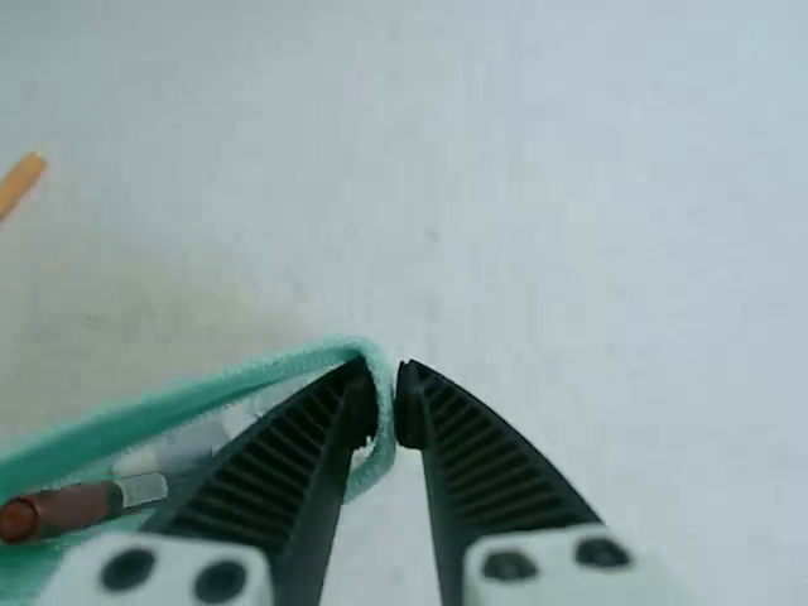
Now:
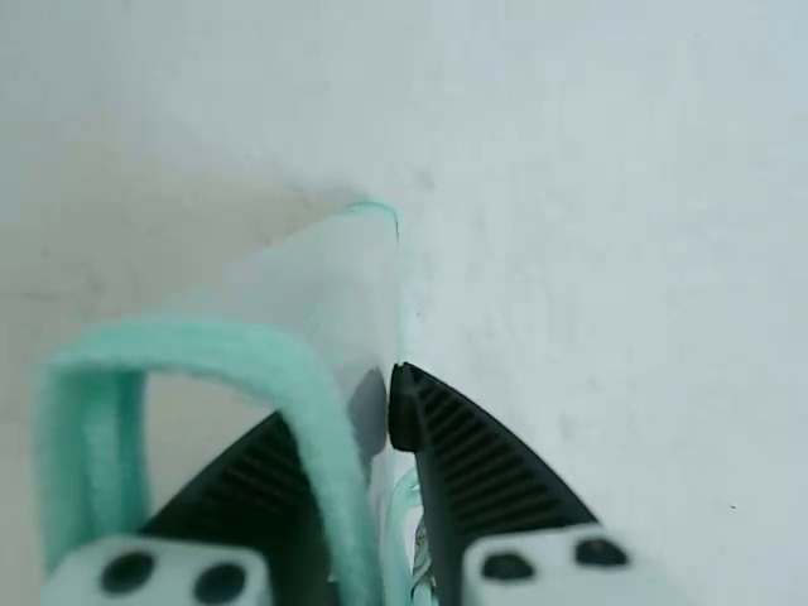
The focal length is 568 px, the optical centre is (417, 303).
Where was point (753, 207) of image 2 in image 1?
[709, 287]
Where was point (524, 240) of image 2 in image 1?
[521, 302]
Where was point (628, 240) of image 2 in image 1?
[607, 308]
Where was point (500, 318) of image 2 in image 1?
[499, 367]
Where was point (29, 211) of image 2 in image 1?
[107, 254]
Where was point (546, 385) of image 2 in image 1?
[538, 429]
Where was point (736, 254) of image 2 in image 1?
[698, 324]
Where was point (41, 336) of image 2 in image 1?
[96, 360]
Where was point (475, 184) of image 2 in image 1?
[481, 255]
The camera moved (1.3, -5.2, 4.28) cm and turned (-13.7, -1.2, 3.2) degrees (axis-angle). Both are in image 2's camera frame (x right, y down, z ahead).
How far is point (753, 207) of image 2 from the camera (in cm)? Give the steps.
In image 1: (709, 287)
Lens distortion: small
Corrected for the turn = (709, 287) rotated by (13.7, 1.2, -3.2) degrees = (731, 129)
Shift in y = 129 − 207 = -78 px
Pixels from centre = 129 − 303 = -174 px
Depth = (focal length × move down − pixels from centre × move ahead) / shift = (568 × (-5.2) − (-174) × 4.28) / (-78) = (-2953.6 − (-744.72)) / (-78) = -2208.88 / (-78) = 28.3 cm
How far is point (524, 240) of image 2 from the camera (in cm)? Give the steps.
In image 1: (521, 302)
Lens distortion: small
Corrected for the turn = (521, 302) rotated by (13.7, 1.2, -3.2) degrees = (533, 157)
Shift in y = 157 − 240 = -83 px
Pixels from centre = 157 − 303 = -146 px
Depth = (focal length × move down − pixels from centre × move ahead) / shift = (568 × (-5.2) − (-146) × 4.28) / (-83) = (-2953.6 − (-624.88)) / (-83) = -2328.72 / (-83) = 28.1 cm
